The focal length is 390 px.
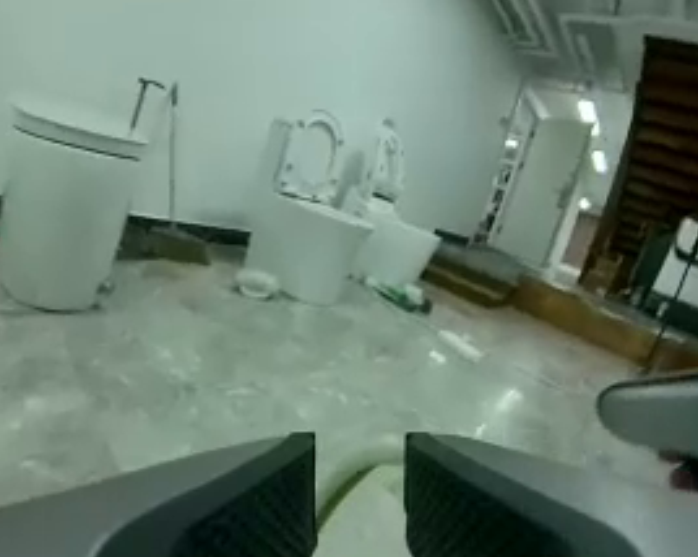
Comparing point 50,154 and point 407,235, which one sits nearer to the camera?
point 50,154

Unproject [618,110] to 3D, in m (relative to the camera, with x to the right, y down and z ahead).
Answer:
(2.993, -1.840, 3.599)

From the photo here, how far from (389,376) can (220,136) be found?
4.301 feet

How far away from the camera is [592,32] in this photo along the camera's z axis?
2.784 meters

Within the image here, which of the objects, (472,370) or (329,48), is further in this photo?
(329,48)

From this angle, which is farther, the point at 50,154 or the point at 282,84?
the point at 282,84

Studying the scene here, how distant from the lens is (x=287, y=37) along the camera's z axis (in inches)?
66.42

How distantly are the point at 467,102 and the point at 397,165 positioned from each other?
50.76 inches

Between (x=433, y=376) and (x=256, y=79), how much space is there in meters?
1.504

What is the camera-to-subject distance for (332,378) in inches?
38.56

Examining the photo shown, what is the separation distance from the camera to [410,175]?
9.158 feet

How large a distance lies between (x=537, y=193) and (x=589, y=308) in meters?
2.075

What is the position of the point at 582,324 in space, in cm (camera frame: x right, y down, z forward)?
(156.9, 32.4, 241.1)

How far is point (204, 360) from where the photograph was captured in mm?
856

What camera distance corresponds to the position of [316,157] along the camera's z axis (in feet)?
5.336

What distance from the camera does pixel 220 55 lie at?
1516mm

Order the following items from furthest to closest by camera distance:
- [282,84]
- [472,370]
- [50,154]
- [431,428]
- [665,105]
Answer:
[665,105] → [282,84] → [472,370] → [431,428] → [50,154]

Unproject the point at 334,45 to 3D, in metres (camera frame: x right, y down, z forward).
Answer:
(-0.082, -1.241, 1.887)

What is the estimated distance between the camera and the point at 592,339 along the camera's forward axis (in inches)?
92.65

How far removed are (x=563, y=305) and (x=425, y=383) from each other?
187.9 cm

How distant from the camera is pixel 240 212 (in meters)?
1.931

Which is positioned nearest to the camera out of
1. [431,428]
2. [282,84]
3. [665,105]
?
[431,428]

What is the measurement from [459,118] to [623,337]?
2081 millimetres
